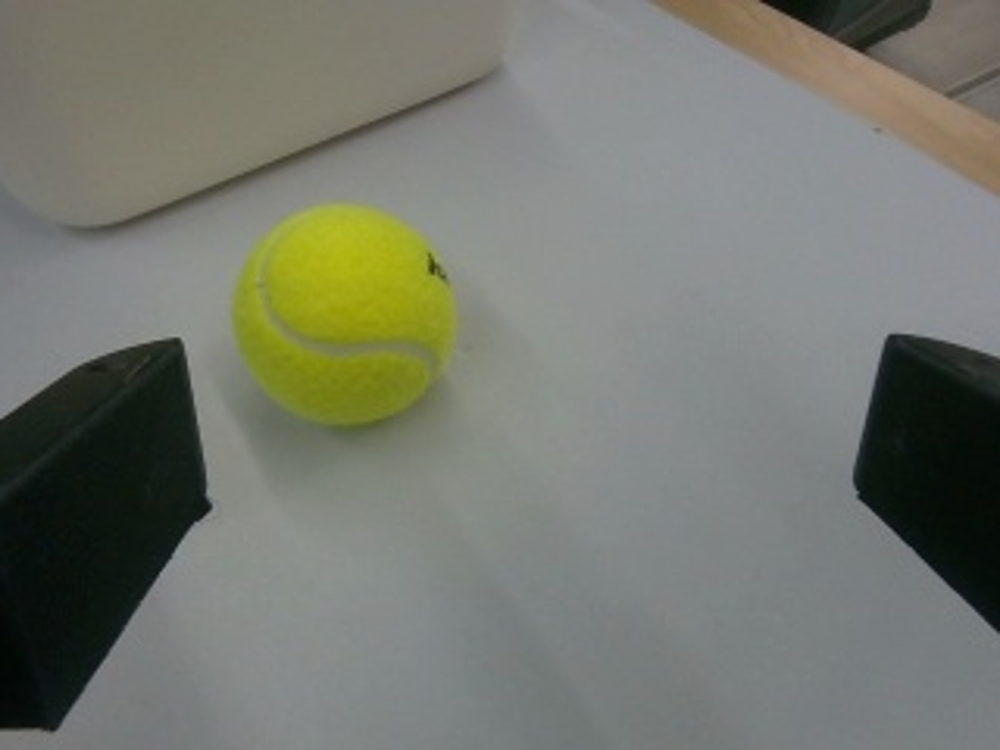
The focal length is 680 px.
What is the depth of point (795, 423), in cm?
22.9
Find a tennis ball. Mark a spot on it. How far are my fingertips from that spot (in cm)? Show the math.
Where the fingertips would meet: pixel (533, 414), depth ~ 11.2 cm
Tennis ball: pixel (345, 320), depth ~ 18.0 cm
Ahead = object depth - fingertip depth = 18.0 - 11.2 = 6.8 cm
Right of the fingertips ~ -4.4 cm
Down from the fingertips ~ -2.1 cm
Distance = sqrt(ahead**2 + right**2 + down**2) = sqrt(6.8**2 + (-4.4)**2 + (-2.1)**2) = 8.4 cm
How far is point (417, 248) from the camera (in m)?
0.196
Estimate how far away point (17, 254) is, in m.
0.273
